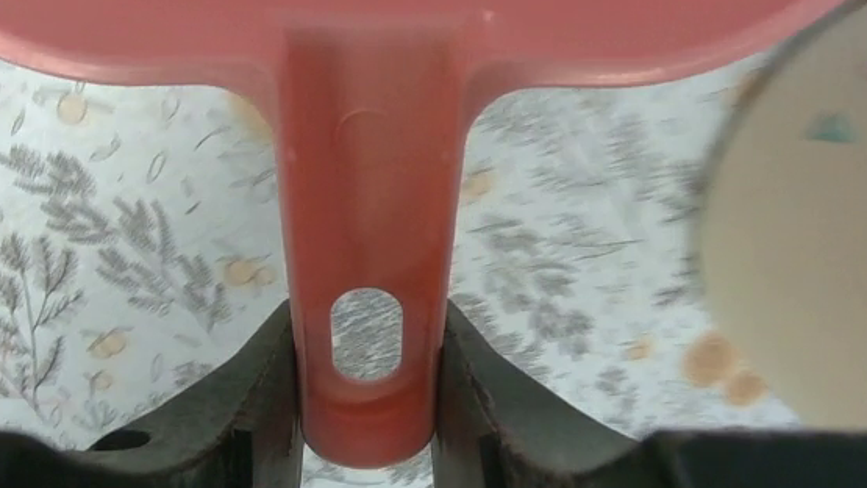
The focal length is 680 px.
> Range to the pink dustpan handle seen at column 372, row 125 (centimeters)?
9.2 cm
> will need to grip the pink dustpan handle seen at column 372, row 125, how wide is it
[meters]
0.024 m
